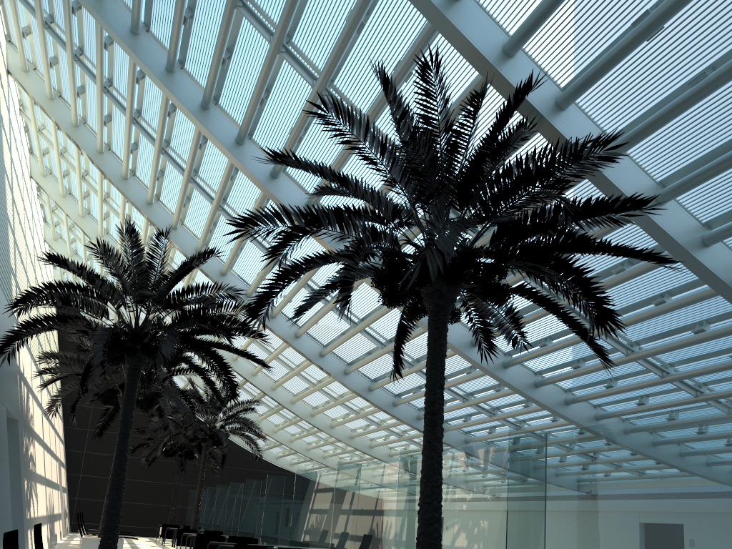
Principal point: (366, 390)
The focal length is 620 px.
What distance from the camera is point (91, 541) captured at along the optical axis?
1573 centimetres

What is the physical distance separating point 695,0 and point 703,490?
31125 millimetres

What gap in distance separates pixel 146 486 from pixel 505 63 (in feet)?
103

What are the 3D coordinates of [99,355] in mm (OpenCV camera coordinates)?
(-4277, -558, 9983)

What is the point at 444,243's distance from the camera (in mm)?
5796

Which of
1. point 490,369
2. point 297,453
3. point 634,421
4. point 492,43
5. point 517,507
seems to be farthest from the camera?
point 297,453

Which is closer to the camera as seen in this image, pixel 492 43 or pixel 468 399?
pixel 492 43

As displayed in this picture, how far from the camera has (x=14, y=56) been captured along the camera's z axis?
17.4 meters

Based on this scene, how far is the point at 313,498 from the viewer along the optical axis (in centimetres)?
1479

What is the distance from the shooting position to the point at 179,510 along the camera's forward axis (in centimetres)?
3483

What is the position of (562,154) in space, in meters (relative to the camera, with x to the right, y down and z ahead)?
(2.05, -2.45, 6.48)

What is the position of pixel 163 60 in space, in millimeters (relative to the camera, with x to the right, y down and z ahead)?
(-4104, -6684, 12620)

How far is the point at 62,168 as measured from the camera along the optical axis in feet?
69.9

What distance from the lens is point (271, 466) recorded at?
37244 mm

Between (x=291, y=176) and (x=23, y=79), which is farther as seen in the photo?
(x=23, y=79)

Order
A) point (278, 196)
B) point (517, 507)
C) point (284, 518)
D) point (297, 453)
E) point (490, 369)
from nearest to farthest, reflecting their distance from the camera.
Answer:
1. point (517, 507)
2. point (278, 196)
3. point (490, 369)
4. point (284, 518)
5. point (297, 453)

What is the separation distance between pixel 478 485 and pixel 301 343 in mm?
11747

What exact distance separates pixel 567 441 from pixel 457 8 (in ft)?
18.1

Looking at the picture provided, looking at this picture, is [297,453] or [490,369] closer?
[490,369]

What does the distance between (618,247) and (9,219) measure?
14453mm

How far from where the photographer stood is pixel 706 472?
5199 mm

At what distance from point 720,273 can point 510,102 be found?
4066 millimetres

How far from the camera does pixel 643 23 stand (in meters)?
6.84
